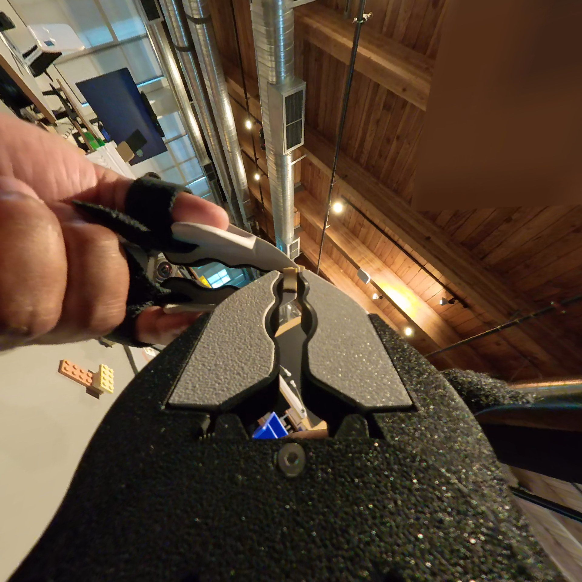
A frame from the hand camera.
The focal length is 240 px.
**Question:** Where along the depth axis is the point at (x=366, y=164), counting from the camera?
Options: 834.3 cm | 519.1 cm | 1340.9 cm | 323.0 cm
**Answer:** 323.0 cm

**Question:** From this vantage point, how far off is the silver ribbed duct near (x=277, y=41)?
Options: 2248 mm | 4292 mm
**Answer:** 2248 mm

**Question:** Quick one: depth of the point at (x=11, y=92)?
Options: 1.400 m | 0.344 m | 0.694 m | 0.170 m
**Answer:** 1.400 m

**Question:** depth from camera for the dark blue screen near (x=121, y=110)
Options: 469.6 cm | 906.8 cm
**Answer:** 469.6 cm

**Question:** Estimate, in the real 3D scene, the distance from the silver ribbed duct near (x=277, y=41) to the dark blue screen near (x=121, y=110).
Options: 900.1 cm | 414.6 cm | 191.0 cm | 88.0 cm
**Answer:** 414.6 cm

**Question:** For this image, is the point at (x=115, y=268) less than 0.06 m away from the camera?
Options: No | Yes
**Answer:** No

